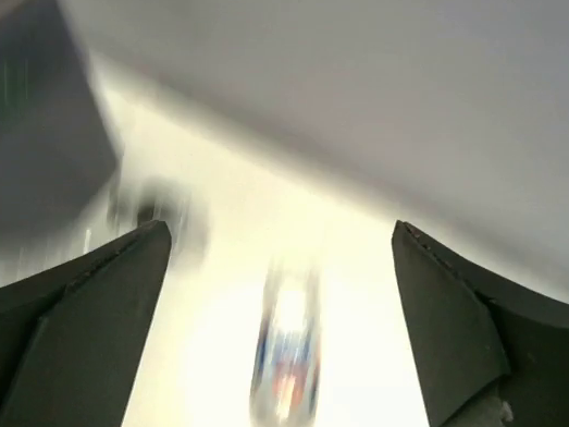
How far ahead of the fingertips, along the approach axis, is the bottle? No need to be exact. 59 mm
